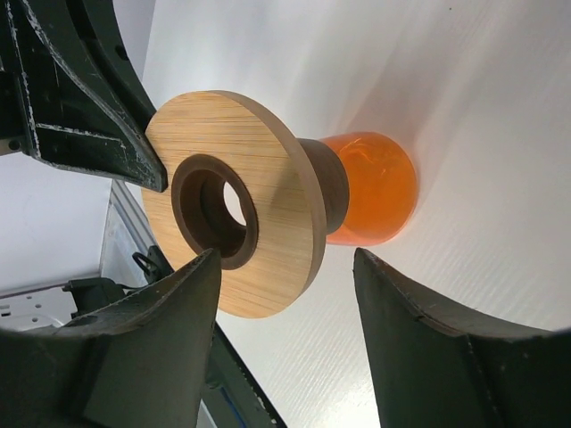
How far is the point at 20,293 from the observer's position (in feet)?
2.433

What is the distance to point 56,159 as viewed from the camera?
204 mm

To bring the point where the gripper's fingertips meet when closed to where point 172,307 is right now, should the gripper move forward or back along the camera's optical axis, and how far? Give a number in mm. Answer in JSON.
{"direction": "back", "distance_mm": 62}

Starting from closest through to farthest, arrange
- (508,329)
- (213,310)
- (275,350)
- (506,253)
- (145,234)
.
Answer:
1. (508,329)
2. (213,310)
3. (506,253)
4. (275,350)
5. (145,234)

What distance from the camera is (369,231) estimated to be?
0.237 meters

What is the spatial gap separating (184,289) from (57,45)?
0.153 metres

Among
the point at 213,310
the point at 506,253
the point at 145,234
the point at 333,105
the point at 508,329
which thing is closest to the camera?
the point at 508,329

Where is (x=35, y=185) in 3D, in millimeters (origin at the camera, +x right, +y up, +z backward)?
(-448, 48, -623)

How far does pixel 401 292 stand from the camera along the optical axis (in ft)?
0.303

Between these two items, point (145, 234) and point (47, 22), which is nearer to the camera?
point (47, 22)

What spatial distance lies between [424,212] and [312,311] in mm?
150

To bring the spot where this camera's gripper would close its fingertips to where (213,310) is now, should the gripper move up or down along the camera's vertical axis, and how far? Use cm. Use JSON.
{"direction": "down", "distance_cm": 2.1}

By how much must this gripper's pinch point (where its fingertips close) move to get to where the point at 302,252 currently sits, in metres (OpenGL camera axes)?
(0.009, -0.001, -0.009)

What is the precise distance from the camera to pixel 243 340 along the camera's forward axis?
429 mm

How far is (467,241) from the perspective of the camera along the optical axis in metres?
0.233

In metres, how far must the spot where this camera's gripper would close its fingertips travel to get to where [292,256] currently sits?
0.014

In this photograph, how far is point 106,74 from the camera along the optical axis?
19.2 cm

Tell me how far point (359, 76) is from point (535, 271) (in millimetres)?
188

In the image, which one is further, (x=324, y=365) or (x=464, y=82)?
(x=324, y=365)

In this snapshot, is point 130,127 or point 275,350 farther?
point 275,350

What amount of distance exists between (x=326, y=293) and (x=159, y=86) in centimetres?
41.0

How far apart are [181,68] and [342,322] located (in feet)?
1.289

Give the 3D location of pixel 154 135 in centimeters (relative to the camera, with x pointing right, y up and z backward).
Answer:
(-7.0, 4.2, -18.8)

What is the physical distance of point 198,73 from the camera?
0.451 m

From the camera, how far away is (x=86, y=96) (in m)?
0.192

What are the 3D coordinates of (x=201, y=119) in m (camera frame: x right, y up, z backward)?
(-0.040, 0.044, -0.167)

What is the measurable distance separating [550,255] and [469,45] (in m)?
0.140
